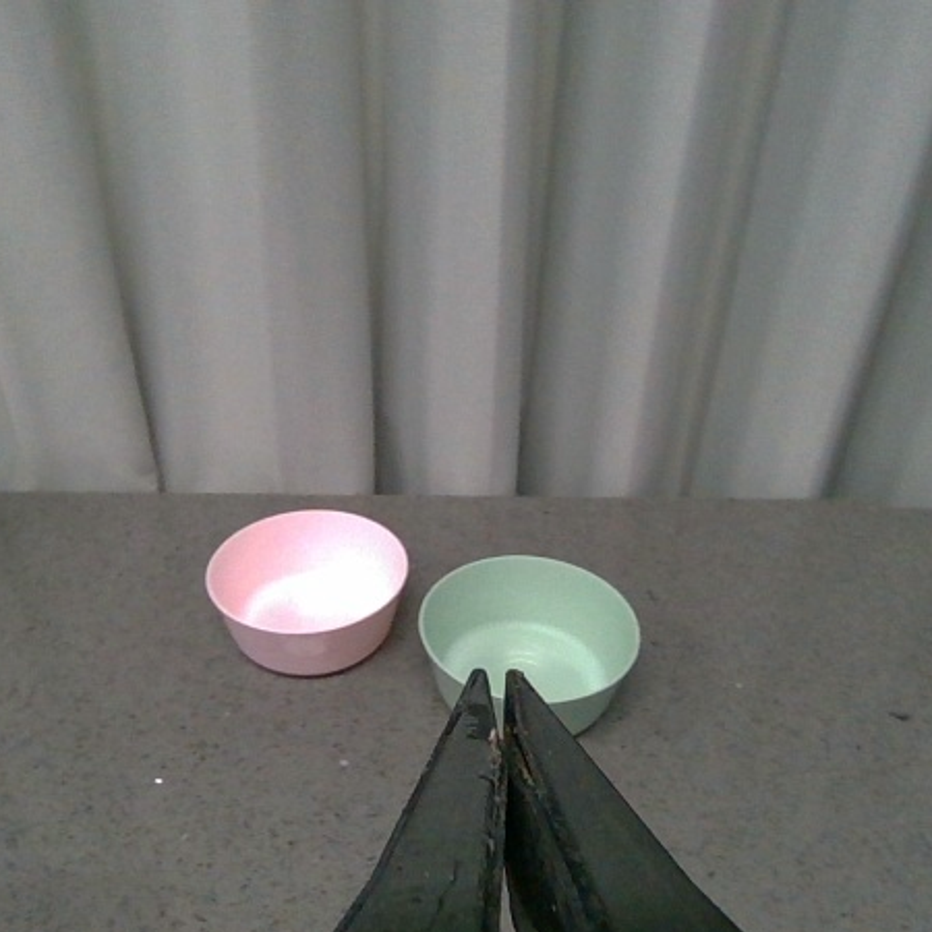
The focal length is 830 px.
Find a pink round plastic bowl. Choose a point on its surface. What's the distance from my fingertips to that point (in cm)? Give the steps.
Where the fingertips would meet: pixel (471, 692), depth ≈ 10.0 cm
Pink round plastic bowl: pixel (307, 585), depth ≈ 54.7 cm
Ahead = object depth − fingertip depth = 54.7 − 10.0 = 44.7 cm
Right of the fingertips ≈ -7.4 cm
Down from the fingertips ≈ 2.9 cm
Distance = √(ahead² + right² + down²) = √(44.7² + (-7.4)² + 2.9²) = 45.4 cm
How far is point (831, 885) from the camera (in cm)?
36.8
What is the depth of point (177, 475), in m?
0.67
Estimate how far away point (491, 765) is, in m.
0.08
